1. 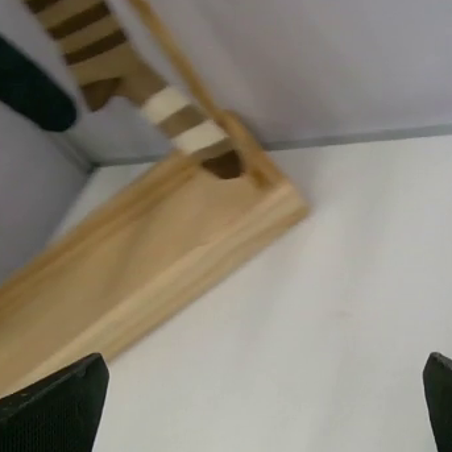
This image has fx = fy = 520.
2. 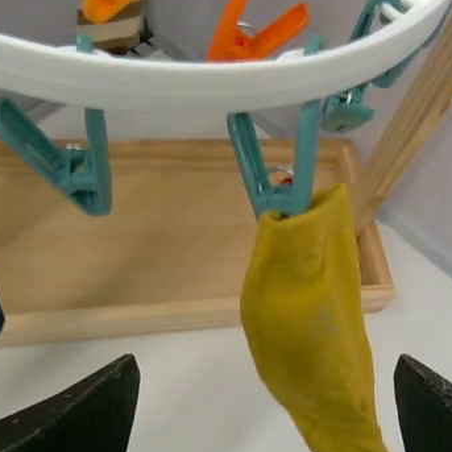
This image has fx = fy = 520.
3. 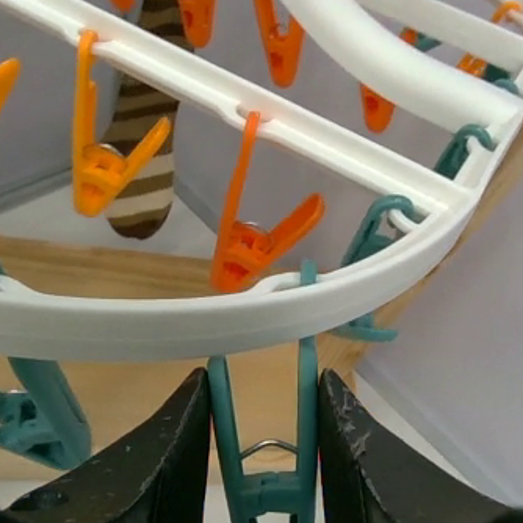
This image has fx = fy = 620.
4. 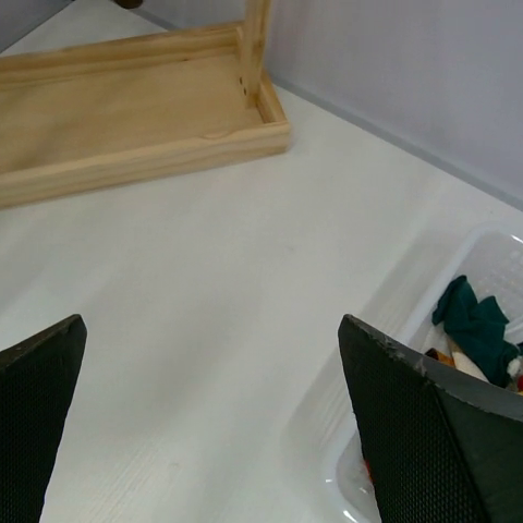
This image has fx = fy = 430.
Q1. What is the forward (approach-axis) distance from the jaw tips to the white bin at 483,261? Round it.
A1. approximately 9 inches

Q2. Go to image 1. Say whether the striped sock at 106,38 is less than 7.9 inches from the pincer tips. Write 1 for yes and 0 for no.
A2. 0

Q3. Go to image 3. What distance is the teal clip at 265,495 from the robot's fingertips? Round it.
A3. approximately 1 inch

